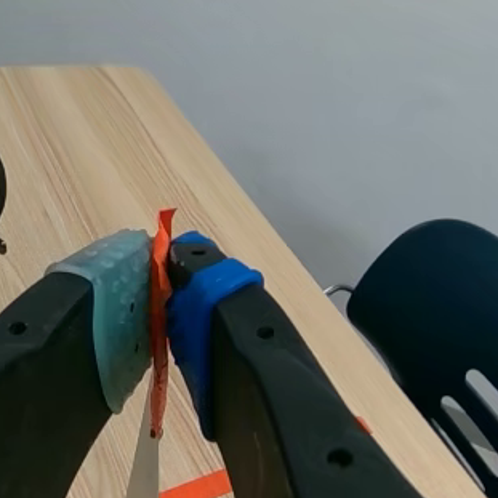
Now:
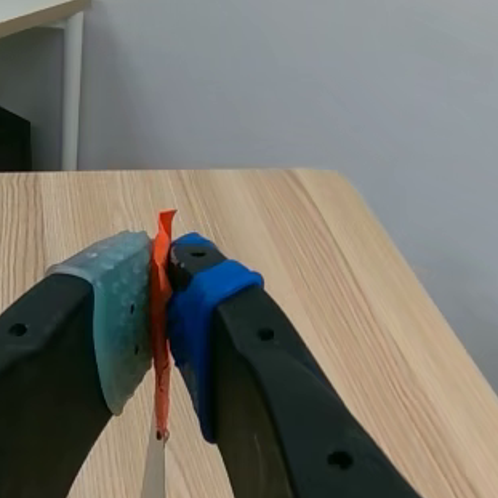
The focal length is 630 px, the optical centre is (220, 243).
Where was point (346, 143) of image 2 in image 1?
[152, 53]
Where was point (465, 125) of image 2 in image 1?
[246, 30]
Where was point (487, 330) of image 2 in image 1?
[282, 208]
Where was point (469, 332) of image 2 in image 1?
[269, 211]
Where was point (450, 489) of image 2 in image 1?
hidden
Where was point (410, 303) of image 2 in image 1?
[199, 159]
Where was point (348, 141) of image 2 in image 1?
[153, 51]
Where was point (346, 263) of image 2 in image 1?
[147, 133]
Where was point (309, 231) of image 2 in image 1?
[116, 111]
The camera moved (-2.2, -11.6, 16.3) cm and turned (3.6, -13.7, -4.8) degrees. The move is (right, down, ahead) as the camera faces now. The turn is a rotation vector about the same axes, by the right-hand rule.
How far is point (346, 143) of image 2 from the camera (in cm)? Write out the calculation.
Match in image 1: (152, 53)
Lens distortion: small
Without the rotation = (152, 53) rotated by (-3.6, 13.7, 4.8) degrees = (318, 96)
Disparity in y = 96 - 143 = -47 px
Pixels from centre = 96 - 243 = -147 px
Depth = (focal length * move down - pixels from centre * move ahead) / disparity = (630 * (-11.6) - (-147) * 16.3) / (-47) = (-7308 - (-2396.1)) / (-47) = -4911.9 / (-47) = 104.5 cm
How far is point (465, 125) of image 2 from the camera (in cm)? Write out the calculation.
Match in image 1: (246, 30)
Lens distortion: small
Without the rotation = (246, 30) rotated by (-3.6, 13.7, 4.8) degrees = (416, 75)
Disparity in y = 75 - 125 = -50 px
Pixels from centre = 75 - 243 = -168 px
Depth = (focal length * move down - pixels from centre * move ahead) / disparity = (630 * (-11.6) - (-168) * 16.3) / (-50) = (-7308 - (-2738.4)) / (-50) = -4569.6 / (-50) = 91.4 cm
